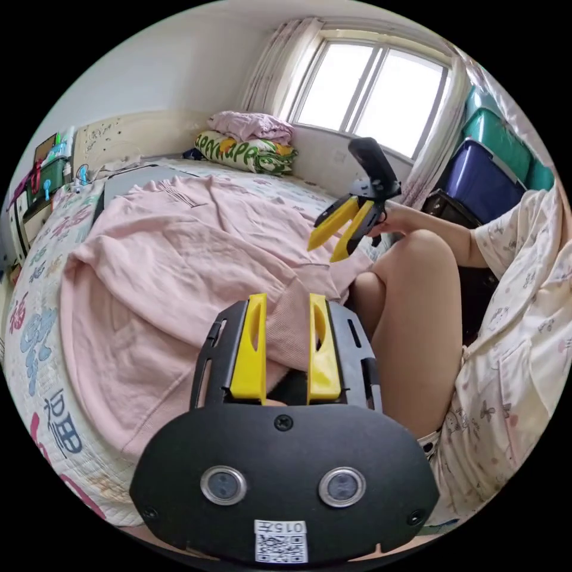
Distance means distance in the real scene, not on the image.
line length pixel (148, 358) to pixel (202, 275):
15.0 centimeters.
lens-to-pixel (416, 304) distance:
23.1 centimeters.
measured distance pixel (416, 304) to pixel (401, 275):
7.8 centimeters.
